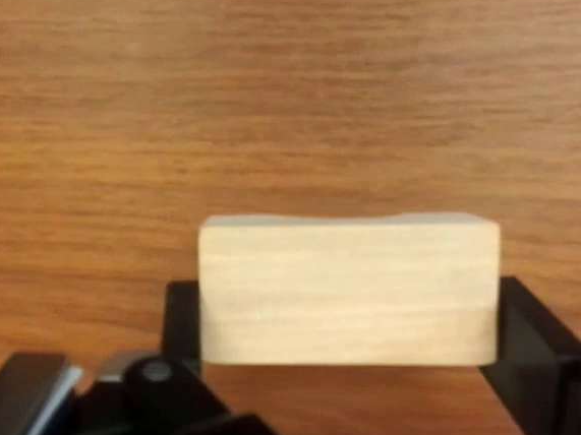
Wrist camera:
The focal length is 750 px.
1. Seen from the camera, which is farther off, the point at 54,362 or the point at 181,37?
The point at 181,37, by depth.
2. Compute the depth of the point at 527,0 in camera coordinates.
It's roughly 210 mm from the lens.
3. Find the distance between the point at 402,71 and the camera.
About 211 mm.
